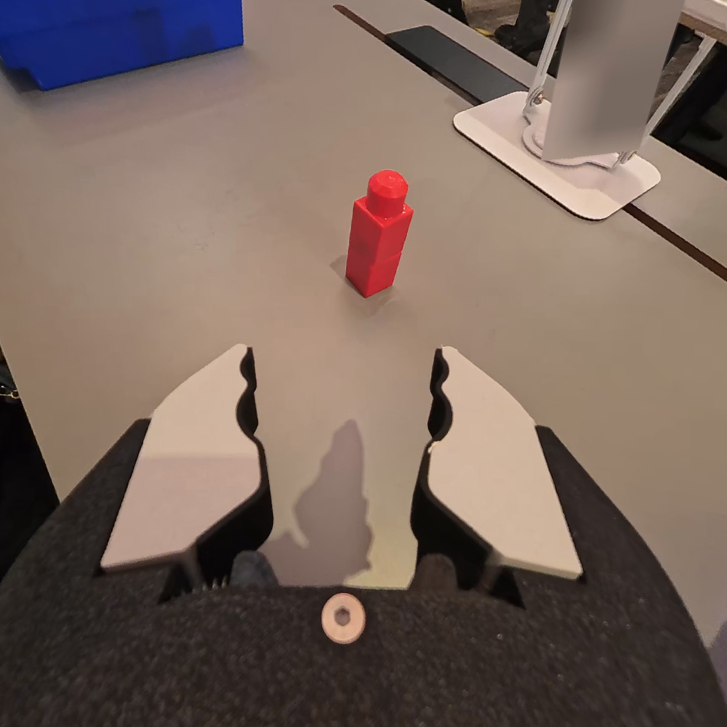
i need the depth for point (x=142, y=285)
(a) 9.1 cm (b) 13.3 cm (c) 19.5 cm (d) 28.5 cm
d
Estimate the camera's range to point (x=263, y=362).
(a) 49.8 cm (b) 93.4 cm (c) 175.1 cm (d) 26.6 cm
d
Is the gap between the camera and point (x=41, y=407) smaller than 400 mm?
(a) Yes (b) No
a
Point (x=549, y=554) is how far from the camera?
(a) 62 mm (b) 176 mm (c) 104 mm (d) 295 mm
a
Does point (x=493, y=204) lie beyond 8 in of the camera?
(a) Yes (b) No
a
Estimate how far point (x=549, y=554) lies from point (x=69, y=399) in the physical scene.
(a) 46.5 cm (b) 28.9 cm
b
